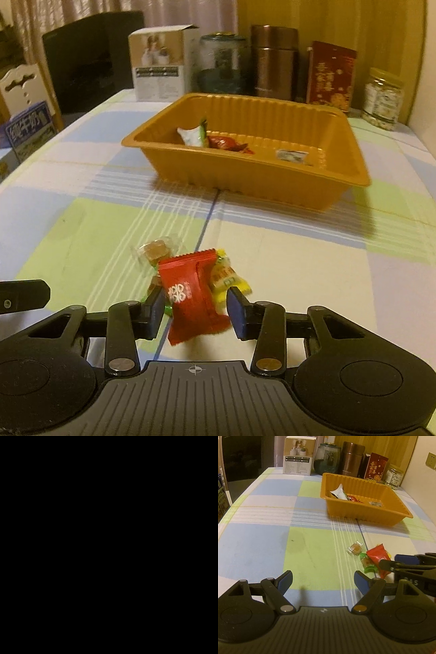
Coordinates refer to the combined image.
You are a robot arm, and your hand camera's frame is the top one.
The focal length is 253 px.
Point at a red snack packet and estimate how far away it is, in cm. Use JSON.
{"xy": [192, 295], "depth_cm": 16.9}
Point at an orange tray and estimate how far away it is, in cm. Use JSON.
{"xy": [346, 178], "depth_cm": 19.9}
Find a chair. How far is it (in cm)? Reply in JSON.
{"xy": [25, 87], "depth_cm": 98.1}
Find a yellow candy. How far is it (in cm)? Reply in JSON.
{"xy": [227, 277], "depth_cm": 19.8}
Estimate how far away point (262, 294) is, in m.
0.199
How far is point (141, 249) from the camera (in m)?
0.241
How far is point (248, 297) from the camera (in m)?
0.199
